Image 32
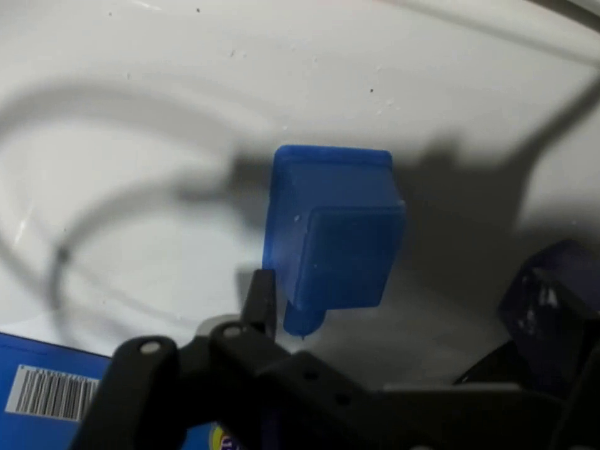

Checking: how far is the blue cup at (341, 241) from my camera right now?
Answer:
approximately 19.0 centimeters
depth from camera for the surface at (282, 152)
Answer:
approximately 21.7 centimeters
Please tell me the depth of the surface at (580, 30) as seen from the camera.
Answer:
approximately 23.3 centimeters
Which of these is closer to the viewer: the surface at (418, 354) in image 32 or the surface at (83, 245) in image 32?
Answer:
the surface at (83, 245) in image 32
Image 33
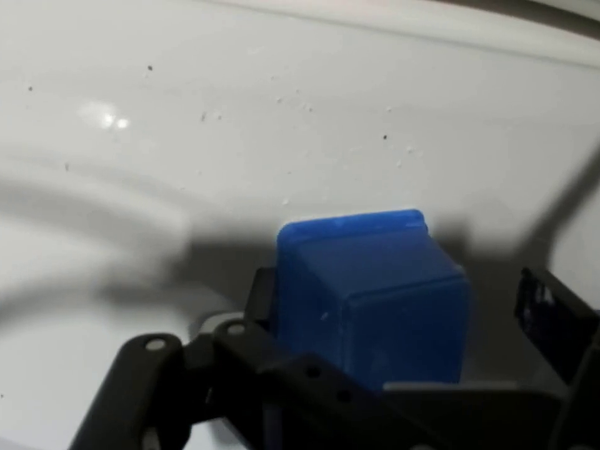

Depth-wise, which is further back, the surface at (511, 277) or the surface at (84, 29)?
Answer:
the surface at (511, 277)
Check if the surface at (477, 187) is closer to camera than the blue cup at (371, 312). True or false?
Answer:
false
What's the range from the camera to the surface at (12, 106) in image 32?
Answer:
approximately 18.4 centimeters
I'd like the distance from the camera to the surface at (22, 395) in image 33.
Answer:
approximately 15.4 centimeters
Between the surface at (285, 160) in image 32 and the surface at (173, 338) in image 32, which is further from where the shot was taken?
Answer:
the surface at (173, 338) in image 32
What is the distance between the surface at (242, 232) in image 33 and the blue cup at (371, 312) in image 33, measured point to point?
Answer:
approximately 5.6 centimeters
